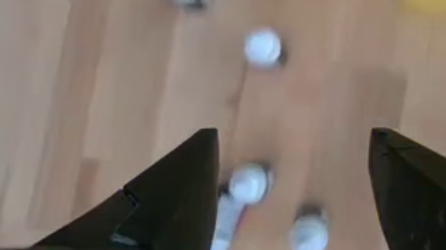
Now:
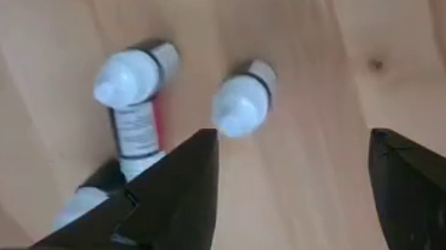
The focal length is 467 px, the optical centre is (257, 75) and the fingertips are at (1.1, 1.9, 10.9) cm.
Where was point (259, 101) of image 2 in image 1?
[324, 241]
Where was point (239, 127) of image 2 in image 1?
out of view
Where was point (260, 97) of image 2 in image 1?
[325, 239]
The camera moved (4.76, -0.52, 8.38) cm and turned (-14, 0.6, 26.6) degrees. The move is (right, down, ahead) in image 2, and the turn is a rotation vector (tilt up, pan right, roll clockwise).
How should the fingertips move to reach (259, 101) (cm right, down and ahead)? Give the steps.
Same point in image 1: (324, 241)
Lens distortion: small
With the camera's turn undone = (324, 241) rotated by (14, -0.6, -26.6) degrees = (355, 81)
Shift in x = 355 - 259 = 96 px
Pixels from centre = 355 - 257 = 98 px
Depth = (focal length * move right - pixels from centre * move ahead) / shift = (467 * 4.76 - 98 * 8.38) / 96 = (2222.92 - 821.24) / 96 = 1401.68 / 96 = 14.6 cm
Right of the camera = (x - centre x) * depth / focal length = (259 - 257) * 14.6 / 467 = 0.1 cm
Down from the camera = (y - centre y) * depth / focal length = (101 - 75) * 14.6 / 467 = 0.8 cm
From the fingertips = (right, down, depth) - fingertips = (0.1, 0.8, 14.6) - (1.1, 1.9, 10.9) = (-1.0, -1.1, 3.7) cm
If I closed now, would that point be between the fingertips? no
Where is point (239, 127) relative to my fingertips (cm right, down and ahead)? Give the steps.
Same point in image 1: out of view, so can't triangulate
Depth by eye ~ 14.2 cm
Right of the camera = (x - centre x) * depth / focal length = (239 - 257) * 14.2 / 467 = -0.5 cm
Down from the camera = (y - centre y) * depth / focal length = (127 - 75) * 14.2 / 467 = 1.6 cm
From the fingertips = (right, down, depth) - fingertips = (-0.5, 1.6, 14.2) - (1.1, 1.9, 10.9) = (-1.6, -0.3, 3.3) cm
If I closed now, would that point be between the fingertips? no
